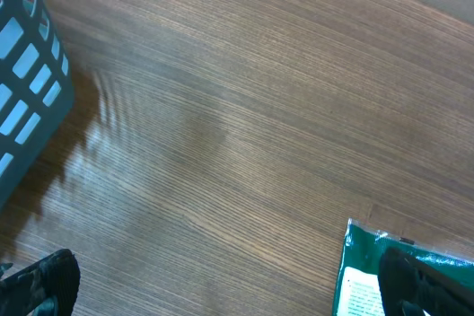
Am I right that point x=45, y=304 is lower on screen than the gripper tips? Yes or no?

yes

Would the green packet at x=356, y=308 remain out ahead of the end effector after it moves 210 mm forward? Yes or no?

no

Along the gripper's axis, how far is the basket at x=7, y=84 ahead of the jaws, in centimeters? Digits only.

11.7

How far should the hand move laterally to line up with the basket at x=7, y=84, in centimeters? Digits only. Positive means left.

+14.2

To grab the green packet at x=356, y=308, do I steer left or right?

right

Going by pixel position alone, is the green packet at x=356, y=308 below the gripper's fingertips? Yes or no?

yes

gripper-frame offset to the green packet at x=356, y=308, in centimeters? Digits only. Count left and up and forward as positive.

-11.3, -15.7, +10.3

